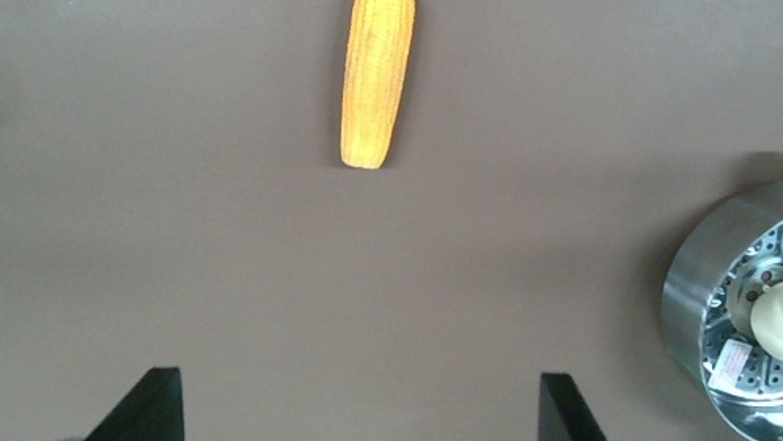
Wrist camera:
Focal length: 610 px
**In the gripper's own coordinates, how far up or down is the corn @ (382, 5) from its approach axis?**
up: 5.8 in

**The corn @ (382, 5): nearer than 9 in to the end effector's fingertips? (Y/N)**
N

